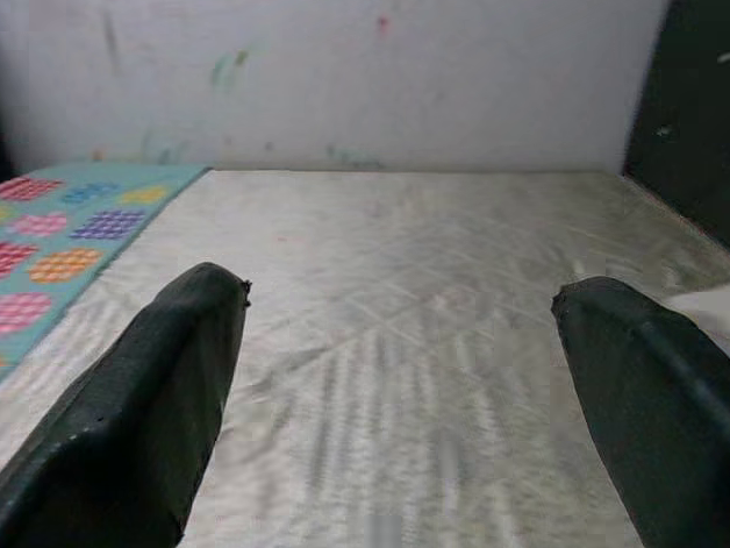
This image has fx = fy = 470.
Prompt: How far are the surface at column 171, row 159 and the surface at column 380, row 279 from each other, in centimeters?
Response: That's roughly 89.1 cm.

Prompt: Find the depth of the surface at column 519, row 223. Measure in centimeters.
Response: Maybe 110.1 cm.

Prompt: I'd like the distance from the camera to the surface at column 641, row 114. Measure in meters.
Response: I'd estimate 1.261 m.

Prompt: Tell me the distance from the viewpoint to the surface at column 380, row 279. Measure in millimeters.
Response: Looks like 890 mm.

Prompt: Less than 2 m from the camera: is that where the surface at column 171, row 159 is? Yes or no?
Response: Yes.

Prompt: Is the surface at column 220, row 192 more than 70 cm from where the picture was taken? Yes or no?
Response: Yes.

